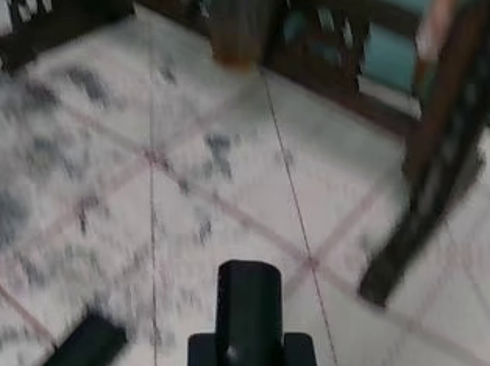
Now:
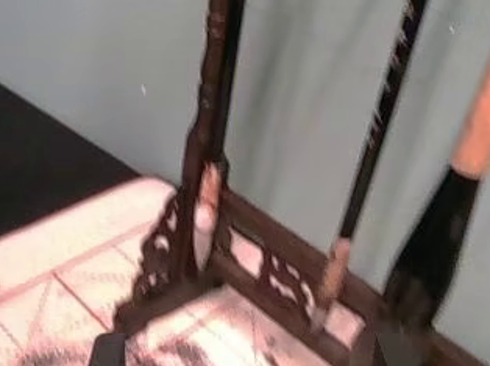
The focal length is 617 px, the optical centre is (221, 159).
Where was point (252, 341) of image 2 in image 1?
[148, 62]
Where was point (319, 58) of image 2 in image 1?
out of view
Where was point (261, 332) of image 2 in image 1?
[158, 53]
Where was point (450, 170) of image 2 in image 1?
out of view
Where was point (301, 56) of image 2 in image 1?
out of view
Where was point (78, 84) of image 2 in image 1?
out of view
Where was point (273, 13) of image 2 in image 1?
out of view
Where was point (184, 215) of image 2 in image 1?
out of view
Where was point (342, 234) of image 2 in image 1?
out of view
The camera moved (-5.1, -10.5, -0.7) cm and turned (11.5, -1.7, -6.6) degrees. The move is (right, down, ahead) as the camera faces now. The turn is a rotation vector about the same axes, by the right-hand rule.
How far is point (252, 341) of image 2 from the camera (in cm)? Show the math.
Match in image 1: (148, 62)
Lens distortion: small
With the camera's turn undone = (148, 62) rotated by (-11.5, 1.7, 6.6) degrees = (172, 180)
Shift in y = 180 - 341 = -161 px
Pixels from centre = 180 - 159 = 21 px
Depth = (focal length * move down - pixels from centre * move ahead) / shift = (617 * (-10.5) - 21 * (-0.7)) / (-161) = (-6478.5 - (-14.7)) / (-161) = -6463.8 / (-161) = 40.1 cm
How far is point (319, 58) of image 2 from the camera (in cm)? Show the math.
Match in image 1: out of view, so can't triangulate
Estimated depth ~ 39.8 cm
